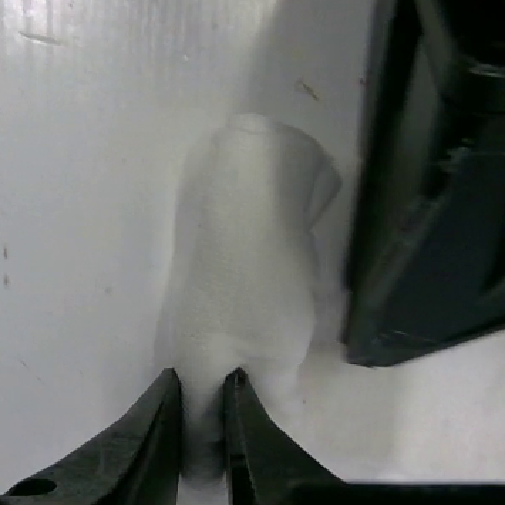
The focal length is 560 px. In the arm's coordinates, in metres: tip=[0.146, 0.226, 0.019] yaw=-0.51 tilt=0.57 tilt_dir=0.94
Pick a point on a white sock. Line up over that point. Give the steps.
White sock: at (241, 246)
Where the gripper would land: (203, 383)
Error right in the image ≈ 0.010 m
Error up in the image ≈ 0.037 m
Image right, in the arm's axes = (cos(yaw), sin(yaw)) = (cos(-0.51), sin(-0.51)) = (0.873, -0.488)
Image up, in the arm's axes = (-sin(yaw), cos(yaw)) = (0.488, 0.873)
Move = error right · image right + error up · image up = 0.010 · (0.873, -0.488) + 0.037 · (0.488, 0.873) = (0.027, 0.027) m
New position = tip + move = (0.146, 0.226) + (0.027, 0.027) = (0.173, 0.253) m
Length of the move = √(0.027² + 0.027²) = 0.038 m
Lined up already (within 0.02 m)? 0.038 ≥ 0.02, so no
